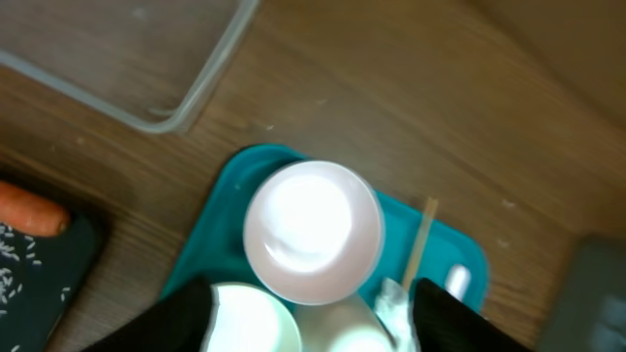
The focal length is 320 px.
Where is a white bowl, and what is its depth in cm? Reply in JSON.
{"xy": [314, 235], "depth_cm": 29.7}
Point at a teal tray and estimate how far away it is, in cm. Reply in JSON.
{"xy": [211, 258], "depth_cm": 29.1}
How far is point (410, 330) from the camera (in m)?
0.298
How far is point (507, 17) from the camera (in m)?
0.359
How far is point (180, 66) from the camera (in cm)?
28.8
